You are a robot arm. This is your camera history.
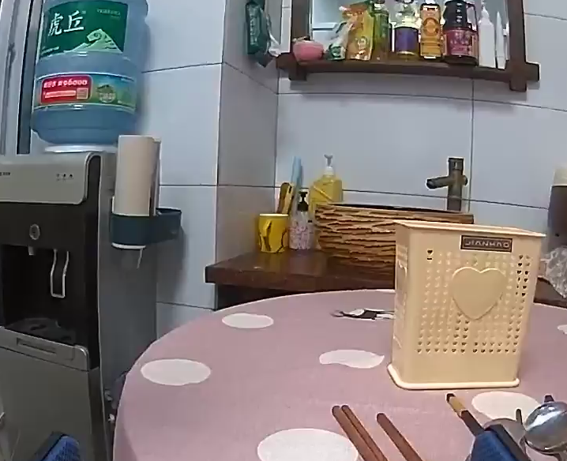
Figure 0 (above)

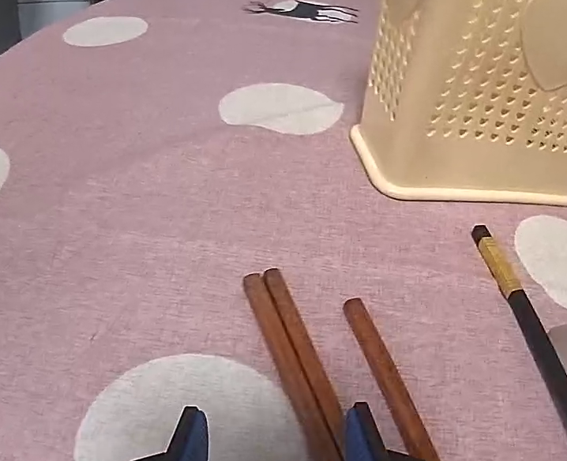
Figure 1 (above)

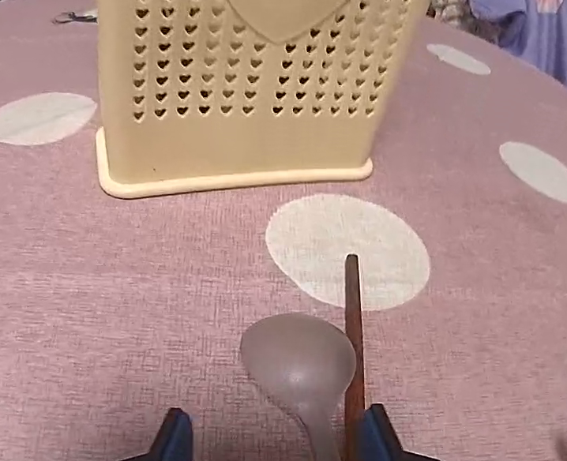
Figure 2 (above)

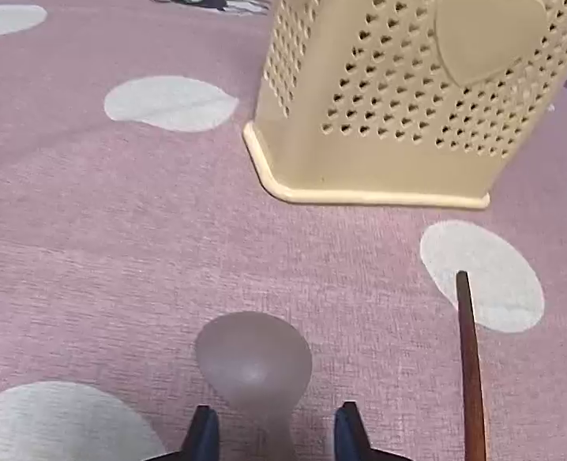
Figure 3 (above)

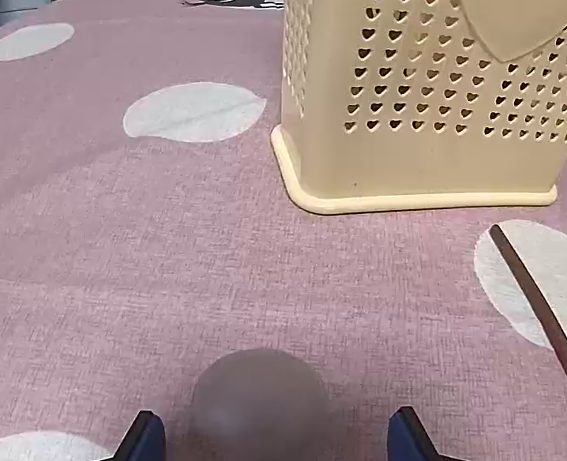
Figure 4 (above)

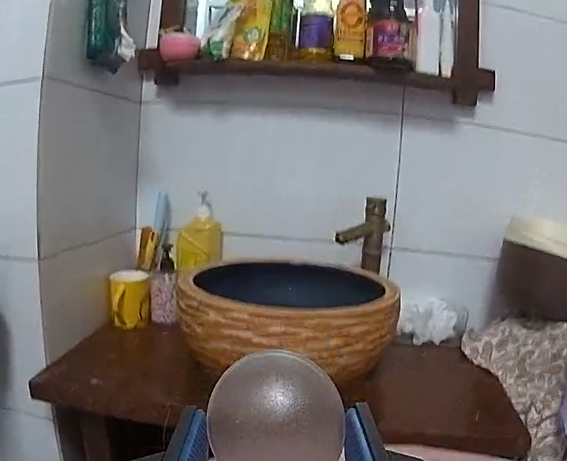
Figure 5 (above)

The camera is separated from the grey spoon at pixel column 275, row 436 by 4.2 inches.
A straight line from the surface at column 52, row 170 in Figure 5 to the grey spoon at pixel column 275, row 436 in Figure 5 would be 30.1 inches long.
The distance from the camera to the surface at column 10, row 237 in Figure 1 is 7.3 inches.
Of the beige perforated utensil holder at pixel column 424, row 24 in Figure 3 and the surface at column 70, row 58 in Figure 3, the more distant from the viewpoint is the surface at column 70, row 58 in Figure 3.
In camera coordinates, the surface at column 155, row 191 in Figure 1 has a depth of 8.4 inches.
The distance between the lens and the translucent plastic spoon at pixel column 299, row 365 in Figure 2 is 5.8 inches.
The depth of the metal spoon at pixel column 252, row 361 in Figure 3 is 5.9 inches.
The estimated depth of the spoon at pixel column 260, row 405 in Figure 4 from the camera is 5.1 inches.
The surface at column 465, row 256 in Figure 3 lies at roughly 8.6 inches from the camera.
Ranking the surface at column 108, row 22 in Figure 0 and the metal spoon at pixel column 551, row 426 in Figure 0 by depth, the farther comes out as the surface at column 108, row 22 in Figure 0.
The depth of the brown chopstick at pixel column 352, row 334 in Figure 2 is 6.5 inches.
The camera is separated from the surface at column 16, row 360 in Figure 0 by 39.4 inches.
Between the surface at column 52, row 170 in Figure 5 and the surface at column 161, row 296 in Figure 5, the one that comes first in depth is the surface at column 52, row 170 in Figure 5.
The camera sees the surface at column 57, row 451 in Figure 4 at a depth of 4.4 inches.
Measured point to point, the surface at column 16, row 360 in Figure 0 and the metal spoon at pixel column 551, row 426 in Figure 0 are 43.6 inches apart.
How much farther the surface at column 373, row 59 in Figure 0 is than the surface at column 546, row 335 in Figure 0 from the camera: 27.7 inches.
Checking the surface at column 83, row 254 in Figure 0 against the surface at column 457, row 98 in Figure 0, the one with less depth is the surface at column 83, row 254 in Figure 0.
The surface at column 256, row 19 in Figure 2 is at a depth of 6.5 inches.
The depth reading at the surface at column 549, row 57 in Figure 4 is 6.0 inches.
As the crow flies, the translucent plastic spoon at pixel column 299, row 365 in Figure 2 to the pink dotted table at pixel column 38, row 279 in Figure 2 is 3.9 inches.
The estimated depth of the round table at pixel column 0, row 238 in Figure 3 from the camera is 6.3 inches.
